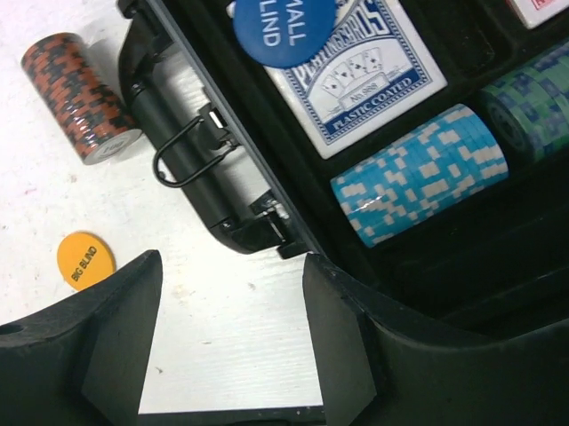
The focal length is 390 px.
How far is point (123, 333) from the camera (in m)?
0.099
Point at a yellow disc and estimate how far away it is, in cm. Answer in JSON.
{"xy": [83, 256], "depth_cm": 28.4}
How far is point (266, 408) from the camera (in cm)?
27.6
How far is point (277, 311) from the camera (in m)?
0.254
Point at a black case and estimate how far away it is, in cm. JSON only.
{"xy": [501, 268], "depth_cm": 19.1}
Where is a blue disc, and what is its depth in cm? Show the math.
Position in the image: (282, 27)
Edges: (236, 34), (330, 34)
Apparent size = 330 - 236 = 94 px
Physical size ≈ 4.5 cm
Distance = focal length · physical size / apparent size = 390 · 4.5 / 94 = 18.7 cm
